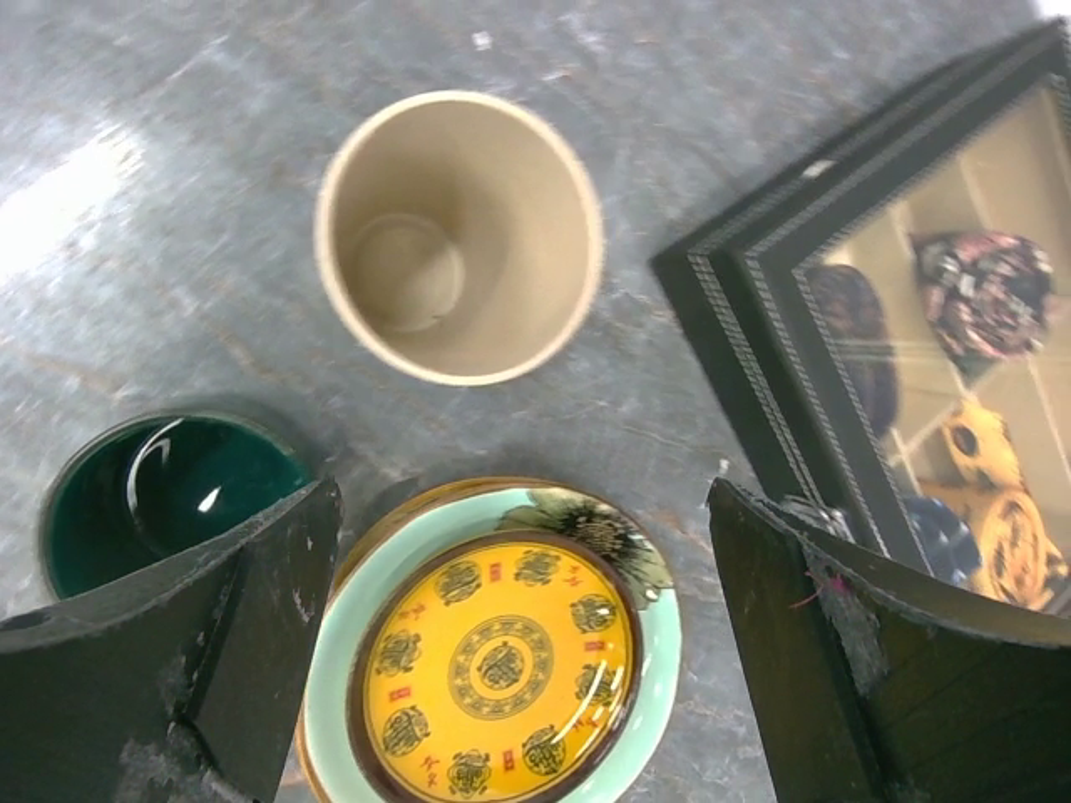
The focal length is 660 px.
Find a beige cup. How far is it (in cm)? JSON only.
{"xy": [456, 235], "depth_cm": 31.3}
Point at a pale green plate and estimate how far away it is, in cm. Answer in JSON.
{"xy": [656, 628], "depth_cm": 34.9}
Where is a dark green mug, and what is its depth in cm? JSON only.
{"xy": [159, 492], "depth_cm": 28.0}
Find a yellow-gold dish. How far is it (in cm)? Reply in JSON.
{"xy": [504, 671], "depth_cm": 33.0}
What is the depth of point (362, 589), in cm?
29.2
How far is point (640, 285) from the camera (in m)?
0.361
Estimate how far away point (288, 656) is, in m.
0.116
